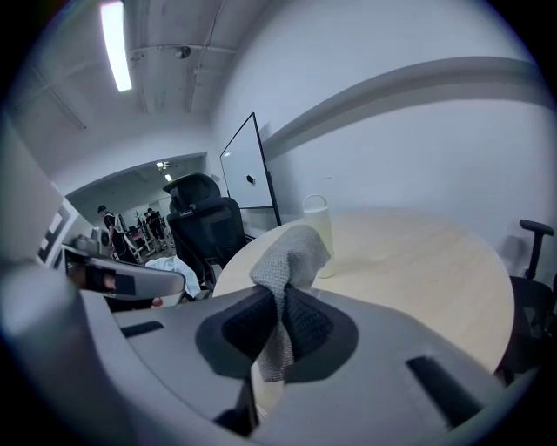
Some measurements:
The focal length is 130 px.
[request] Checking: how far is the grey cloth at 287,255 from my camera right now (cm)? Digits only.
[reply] 10
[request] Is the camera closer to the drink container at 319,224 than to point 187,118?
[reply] yes
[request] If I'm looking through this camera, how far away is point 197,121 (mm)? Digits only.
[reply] 2312
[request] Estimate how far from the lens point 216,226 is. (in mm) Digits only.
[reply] 678
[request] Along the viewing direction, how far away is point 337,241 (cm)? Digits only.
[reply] 47
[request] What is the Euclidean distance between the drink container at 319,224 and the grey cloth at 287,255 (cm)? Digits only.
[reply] 20
